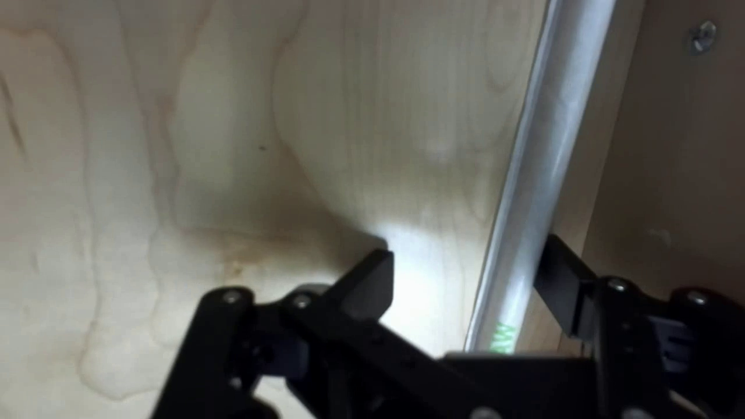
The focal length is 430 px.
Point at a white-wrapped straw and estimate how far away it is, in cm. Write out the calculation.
Location: (544, 165)
Opposite edges: (509, 168), (563, 181)
Apparent size = sqrt((563 - 509)**2 + (181 - 168)**2) = 56 px
Actual size ~ 1.8 cm
Distance = focal length * actual size / apparent size = 430 * 1.8 / 56 = 13.8 cm
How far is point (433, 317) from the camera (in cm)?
16.4
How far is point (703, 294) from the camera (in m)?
0.117
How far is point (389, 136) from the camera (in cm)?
13.3
